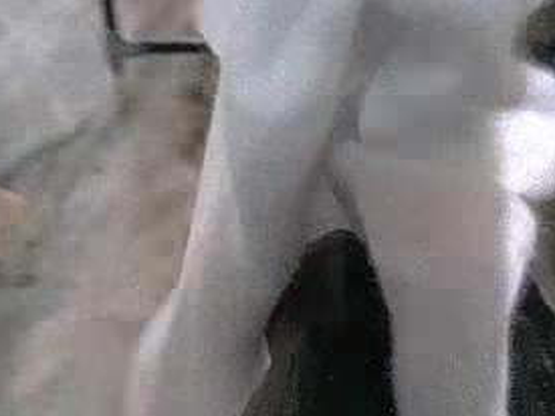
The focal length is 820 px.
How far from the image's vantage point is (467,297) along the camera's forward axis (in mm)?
63

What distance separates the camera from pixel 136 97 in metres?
1.177

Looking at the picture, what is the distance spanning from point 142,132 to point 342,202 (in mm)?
1072

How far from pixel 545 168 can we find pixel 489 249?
1.4 centimetres

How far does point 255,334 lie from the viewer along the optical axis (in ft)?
0.293

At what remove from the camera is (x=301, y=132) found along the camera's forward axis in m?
0.080

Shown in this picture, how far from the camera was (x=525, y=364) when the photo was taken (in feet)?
0.201

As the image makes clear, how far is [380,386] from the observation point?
0.061 meters

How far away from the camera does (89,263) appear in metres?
0.984

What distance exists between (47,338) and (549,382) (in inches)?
35.96

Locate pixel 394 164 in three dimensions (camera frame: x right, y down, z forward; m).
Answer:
(0.011, -0.004, 0.074)

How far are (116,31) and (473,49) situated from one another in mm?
1171

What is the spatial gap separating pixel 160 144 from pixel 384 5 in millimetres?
1056

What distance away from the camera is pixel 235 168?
0.083 m

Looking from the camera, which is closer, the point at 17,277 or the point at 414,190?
the point at 414,190

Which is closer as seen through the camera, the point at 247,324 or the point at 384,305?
the point at 384,305

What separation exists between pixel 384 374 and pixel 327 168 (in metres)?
0.026

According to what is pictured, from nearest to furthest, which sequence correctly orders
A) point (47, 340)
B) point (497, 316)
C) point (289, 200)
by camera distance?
point (497, 316) → point (289, 200) → point (47, 340)

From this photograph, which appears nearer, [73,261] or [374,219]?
[374,219]

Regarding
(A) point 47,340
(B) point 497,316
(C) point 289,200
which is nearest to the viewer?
(B) point 497,316

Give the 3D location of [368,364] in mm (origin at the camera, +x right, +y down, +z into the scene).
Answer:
(7, 12, 62)

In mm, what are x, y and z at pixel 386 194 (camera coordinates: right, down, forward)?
(10, -1, 72)

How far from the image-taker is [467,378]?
0.196 ft
